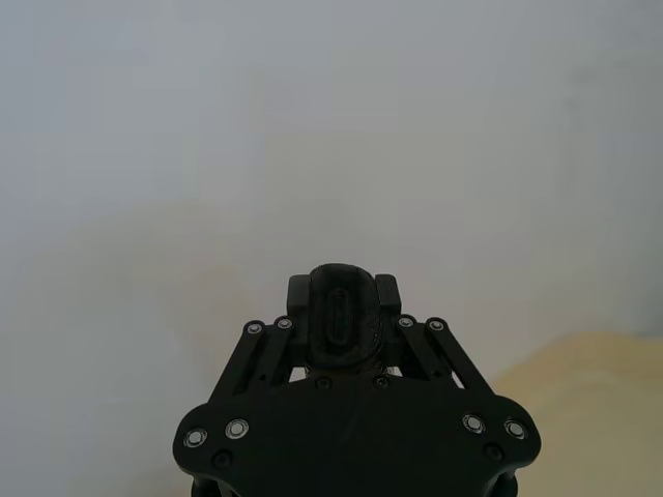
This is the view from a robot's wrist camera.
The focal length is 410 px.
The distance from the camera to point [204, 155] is 31 centimetres.
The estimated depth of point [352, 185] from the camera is 34 centimetres.
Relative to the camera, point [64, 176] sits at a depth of 29 centimetres.
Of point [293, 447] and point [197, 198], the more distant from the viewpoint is point [197, 198].
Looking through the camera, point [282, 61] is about 31 centimetres away.
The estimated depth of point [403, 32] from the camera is 34 centimetres.
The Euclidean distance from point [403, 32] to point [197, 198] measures 22 centimetres.
